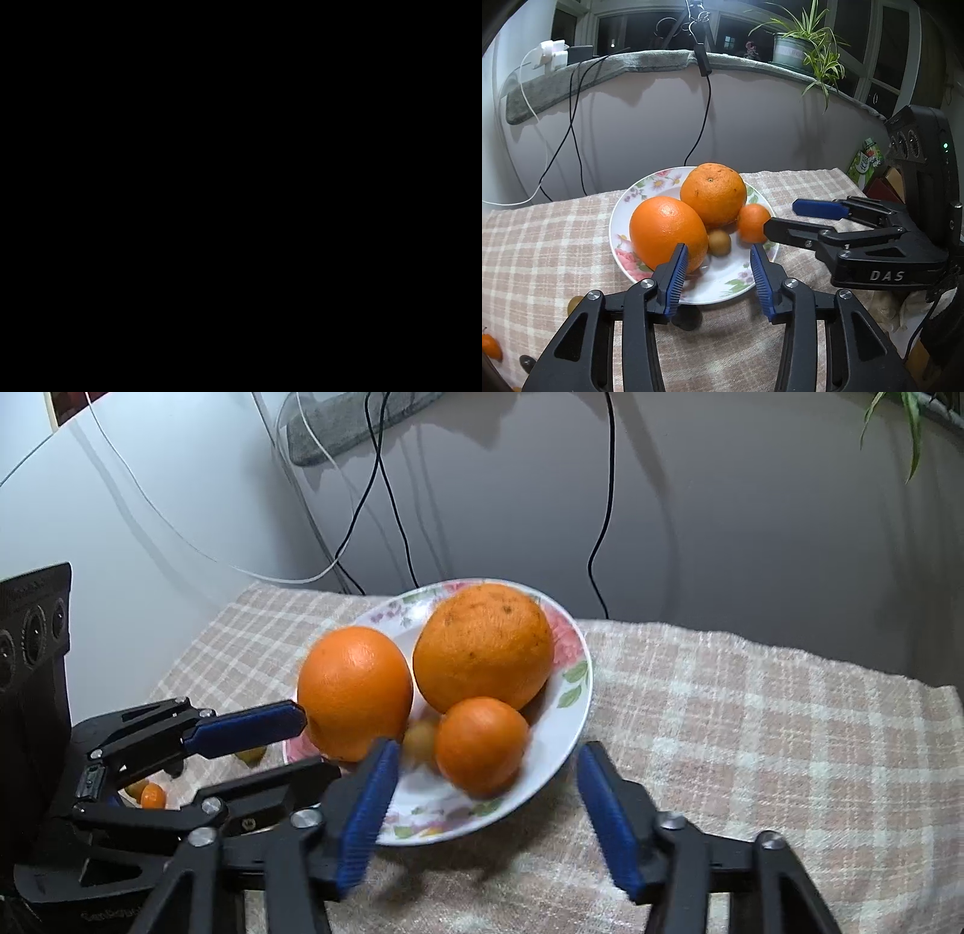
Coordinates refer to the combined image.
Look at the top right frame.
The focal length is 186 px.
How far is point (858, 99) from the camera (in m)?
1.294
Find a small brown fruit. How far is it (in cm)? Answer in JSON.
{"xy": [719, 242], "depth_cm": 17.4}
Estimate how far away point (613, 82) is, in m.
0.249
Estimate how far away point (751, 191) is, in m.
0.232
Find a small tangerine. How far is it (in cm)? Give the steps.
Location: (753, 222)
Edges: (749, 243), (756, 204)
Size in the image = sqrt((756 - 749)^2 + (243 - 204)^2) = 40 px
Actual size: about 3.9 cm
Depth = focal length * actual size / size in the image = 186 * 3.9 / 40 = 18.1 cm
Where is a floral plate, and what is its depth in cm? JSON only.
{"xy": [723, 290], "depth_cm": 13.8}
